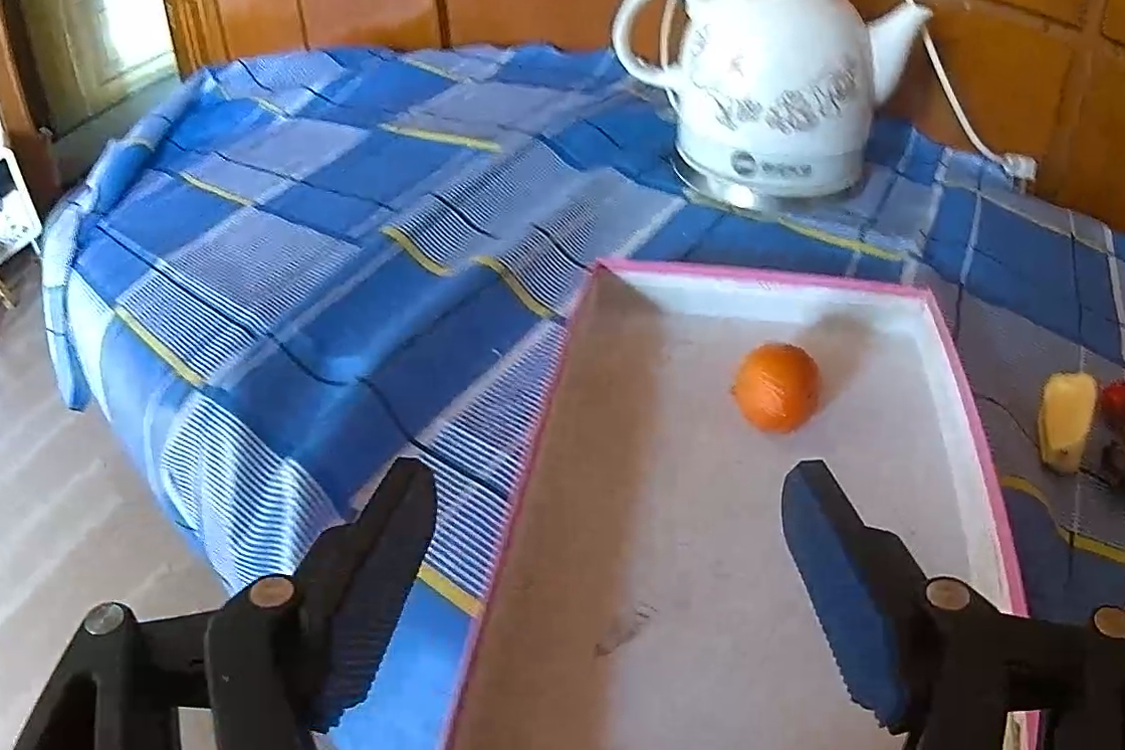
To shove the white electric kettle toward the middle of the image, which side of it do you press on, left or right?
right

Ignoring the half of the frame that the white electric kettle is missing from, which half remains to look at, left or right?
right

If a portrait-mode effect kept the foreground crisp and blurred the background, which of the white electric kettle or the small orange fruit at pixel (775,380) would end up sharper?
the small orange fruit

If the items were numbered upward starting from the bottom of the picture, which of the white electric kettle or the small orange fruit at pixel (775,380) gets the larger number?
the white electric kettle

